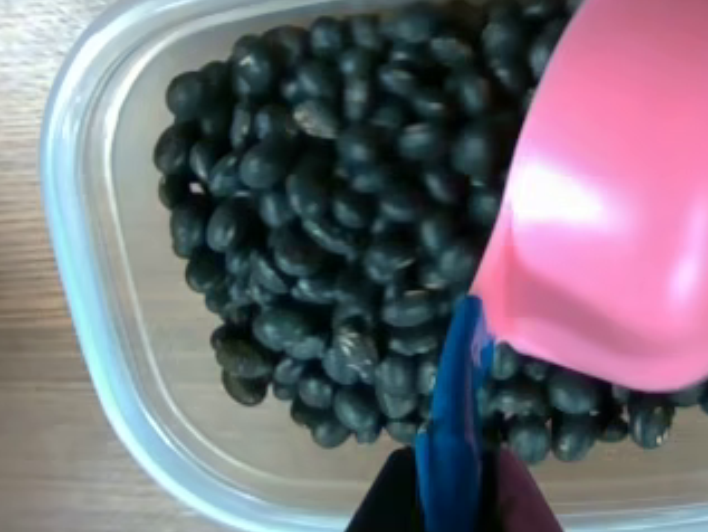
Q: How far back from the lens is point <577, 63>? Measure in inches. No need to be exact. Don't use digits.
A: Four inches
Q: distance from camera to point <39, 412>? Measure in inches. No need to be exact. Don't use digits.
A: Ten inches
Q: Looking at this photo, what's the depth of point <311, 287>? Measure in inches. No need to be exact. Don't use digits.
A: Six inches
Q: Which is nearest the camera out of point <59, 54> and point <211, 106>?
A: Point <211, 106>
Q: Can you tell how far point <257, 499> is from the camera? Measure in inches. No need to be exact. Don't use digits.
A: Six inches
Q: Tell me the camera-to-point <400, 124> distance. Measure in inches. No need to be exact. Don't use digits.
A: Five inches
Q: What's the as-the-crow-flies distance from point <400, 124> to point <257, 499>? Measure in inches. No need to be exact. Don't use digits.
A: Three inches
